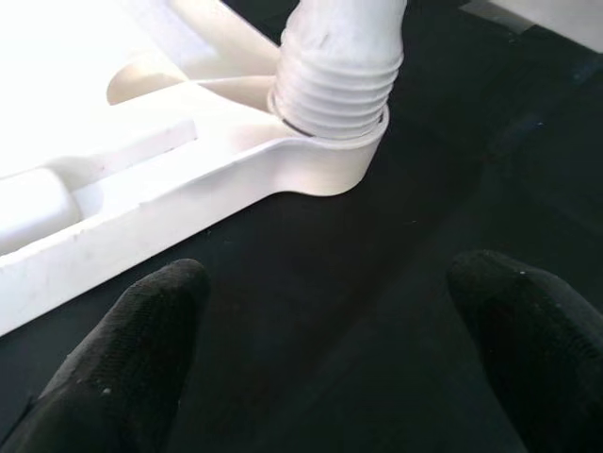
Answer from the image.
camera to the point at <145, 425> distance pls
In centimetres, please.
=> 6.4 cm
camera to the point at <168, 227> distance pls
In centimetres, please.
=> 17.4 cm
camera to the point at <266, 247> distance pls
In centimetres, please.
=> 19.2 cm
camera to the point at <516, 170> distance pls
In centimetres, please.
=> 24.8 cm
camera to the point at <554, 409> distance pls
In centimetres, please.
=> 6.5 cm
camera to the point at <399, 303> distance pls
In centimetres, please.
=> 18.3 cm
